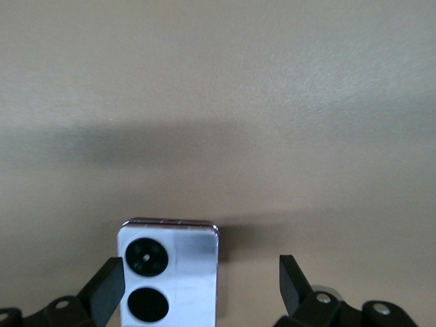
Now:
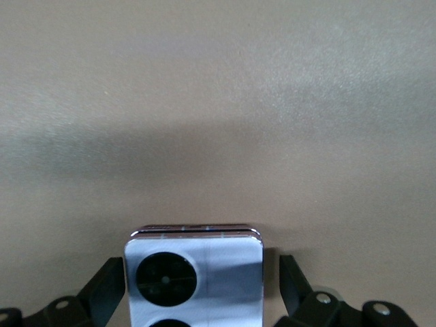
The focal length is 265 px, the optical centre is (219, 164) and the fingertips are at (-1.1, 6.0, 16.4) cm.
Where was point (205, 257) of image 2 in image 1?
[175, 243]
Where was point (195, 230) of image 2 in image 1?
[170, 223]
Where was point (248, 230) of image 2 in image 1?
[208, 226]
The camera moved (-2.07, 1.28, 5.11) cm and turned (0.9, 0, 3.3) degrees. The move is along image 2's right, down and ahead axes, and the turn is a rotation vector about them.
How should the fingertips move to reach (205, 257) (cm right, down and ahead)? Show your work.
Same point in image 1: (175, 243)
Lens distortion: small
Corrected for the turn = (175, 243) rotated by (-0.9, 0, -3.3) degrees = (180, 250)
Disparity in x = 180 - 205 = -25 px
Pixels from centre = 180 - 219 = -39 px
Depth = (focal length × move right - pixels from centre × move ahead) / disparity = (265 × (-2.07) - (-39) × 5.11) / (-25) = (-548.55 - (-199.29)) / (-25) = -349.26 / (-25) = 14.0 cm
Right of the camera = (x - centre x) × depth / focal length = (205 - 219) × 14.0 / 265 = -0.7 cm
Down from the camera = (y - centre y) × depth / focal length = (257 - 164) × 14.0 / 265 = 4.9 cm
From the fingertips = (right, down, depth) - fingertips = (-0.7, 4.9, 14.0) - (-1.1, 6.0, 16.4) = (0.4, -1.1, -2.4) cm
If I closed now, would that point be between the fingertips? maybe
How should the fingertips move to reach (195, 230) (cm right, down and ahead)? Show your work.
Same point in image 1: (170, 223)
Lens distortion: small
Corrected for the turn = (170, 223) rotated by (-0.9, 0, -3.3) degrees = (173, 230)
Disparity in x = 173 - 195 = -22 px
Pixels from centre = 173 - 219 = -46 px
Depth = (focal length × move right - pixels from centre × move ahead) / disparity = (265 × (-2.07) - (-46) × 5.11) / (-22) = (-548.55 - (-235.06)) / (-22) = -313.49 / (-22) = 14.2 cm
Right of the camera = (x - centre x) × depth / focal length = (195 - 219) × 14.2 / 265 = -1.3 cm
Down from the camera = (y - centre y) × depth / focal length = (230 - 164) × 14.2 / 265 = 3.5 cm
From the fingertips = (right, down, depth) - fingertips = (-1.3, 3.5, 14.2) - (-1.1, 6.0, 16.4) = (-0.2, -2.5, -2.2) cm
If I closed now, would that point be between the fingertips? no
